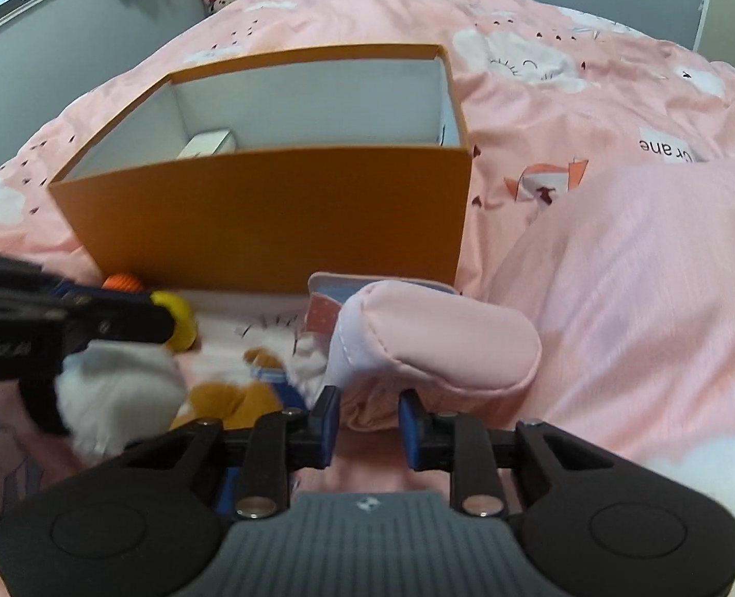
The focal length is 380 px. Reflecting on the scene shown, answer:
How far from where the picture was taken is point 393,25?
41.5cm

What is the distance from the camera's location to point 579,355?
148mm

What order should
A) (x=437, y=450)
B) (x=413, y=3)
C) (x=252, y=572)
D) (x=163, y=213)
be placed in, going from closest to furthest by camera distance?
1. (x=252, y=572)
2. (x=437, y=450)
3. (x=163, y=213)
4. (x=413, y=3)

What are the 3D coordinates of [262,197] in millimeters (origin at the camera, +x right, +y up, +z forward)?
(-59, 56, 206)

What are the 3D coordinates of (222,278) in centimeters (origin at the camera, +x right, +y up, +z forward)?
(-10.3, 1.5, 26.4)

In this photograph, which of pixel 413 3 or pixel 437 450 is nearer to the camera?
pixel 437 450

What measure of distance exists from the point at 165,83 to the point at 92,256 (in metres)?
0.202

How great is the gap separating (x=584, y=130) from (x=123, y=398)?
430mm

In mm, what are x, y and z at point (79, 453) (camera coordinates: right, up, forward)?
(-137, -73, 135)

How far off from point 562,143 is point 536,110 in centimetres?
6.9

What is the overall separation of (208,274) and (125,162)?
15.2cm

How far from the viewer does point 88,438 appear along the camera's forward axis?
0.136 metres

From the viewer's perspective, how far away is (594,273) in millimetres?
161

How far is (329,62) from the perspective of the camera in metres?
0.317

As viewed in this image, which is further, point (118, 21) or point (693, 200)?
point (118, 21)

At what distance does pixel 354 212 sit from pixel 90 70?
65.97 inches

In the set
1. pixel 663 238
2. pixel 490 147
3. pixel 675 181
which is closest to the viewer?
pixel 663 238

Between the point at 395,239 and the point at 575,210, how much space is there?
0.367ft

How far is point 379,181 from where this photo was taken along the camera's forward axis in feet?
0.629

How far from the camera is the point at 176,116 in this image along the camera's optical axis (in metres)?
0.353

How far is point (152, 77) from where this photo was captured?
53.8 centimetres

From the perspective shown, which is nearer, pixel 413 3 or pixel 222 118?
pixel 222 118

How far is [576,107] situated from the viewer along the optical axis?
14.75 inches
